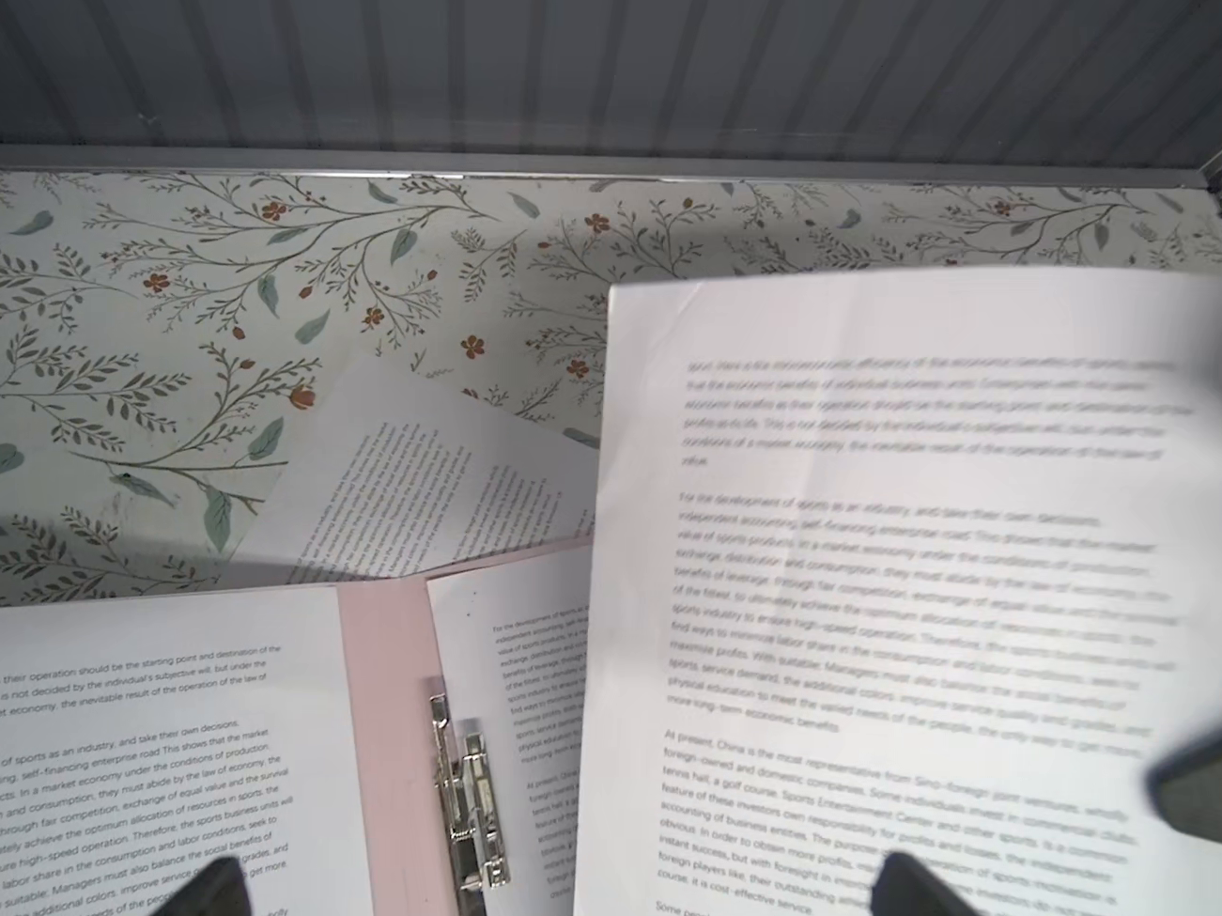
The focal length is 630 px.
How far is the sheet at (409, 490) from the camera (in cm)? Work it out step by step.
Actual size ≈ 13.0 cm
Edges: (401, 371), (415, 572)
Size in pixels = √((415 - 401)² + (572 - 371)²) = 201 px
Distance = focal length × actual size / size in pixels = 630 × 13.0 / 201 = 40.7 cm
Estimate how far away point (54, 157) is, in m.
0.46
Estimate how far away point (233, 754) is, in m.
0.30
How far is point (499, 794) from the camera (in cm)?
34.5
